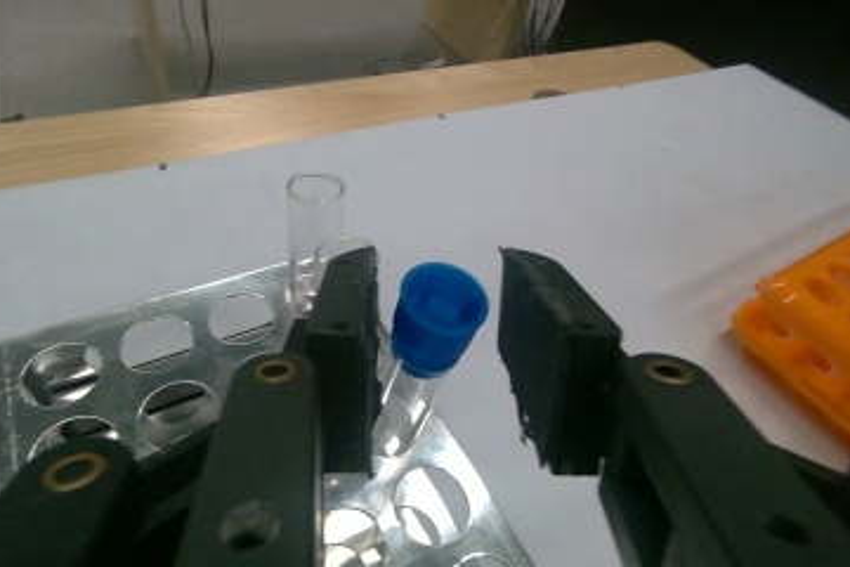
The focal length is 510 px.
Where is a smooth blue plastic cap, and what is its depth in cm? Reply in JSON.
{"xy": [440, 313], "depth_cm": 8.4}
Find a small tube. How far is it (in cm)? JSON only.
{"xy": [315, 190], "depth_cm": 13.5}
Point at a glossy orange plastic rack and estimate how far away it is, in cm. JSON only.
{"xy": [813, 322], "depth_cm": 22.4}
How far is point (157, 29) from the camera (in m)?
1.376
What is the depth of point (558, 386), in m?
0.079
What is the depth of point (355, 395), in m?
0.078
